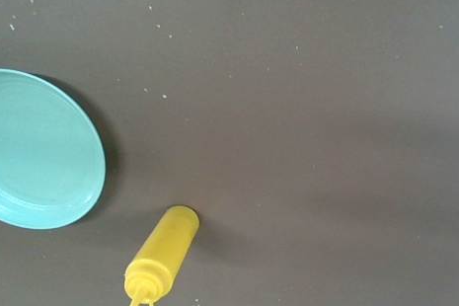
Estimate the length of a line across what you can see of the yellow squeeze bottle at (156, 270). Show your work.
Physical size ≈ 4.8 cm
Opposite edges: (129, 263), (176, 276)
Apparent size = √((176 − 129)² + (276 − 263)²) = 49 px
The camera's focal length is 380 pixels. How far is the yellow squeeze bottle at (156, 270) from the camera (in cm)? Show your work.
Distance = focal length × physical size ÷ apparent size = 380 × 4.8 ÷ 49 = 37.2 cm
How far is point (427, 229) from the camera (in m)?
0.509
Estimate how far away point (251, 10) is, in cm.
41.4
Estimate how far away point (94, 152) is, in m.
0.466
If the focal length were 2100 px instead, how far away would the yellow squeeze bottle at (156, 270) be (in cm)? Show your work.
Distance = focal length × physical size ÷ apparent size = 2100 × 4.8 ÷ 49 = 205.7 cm
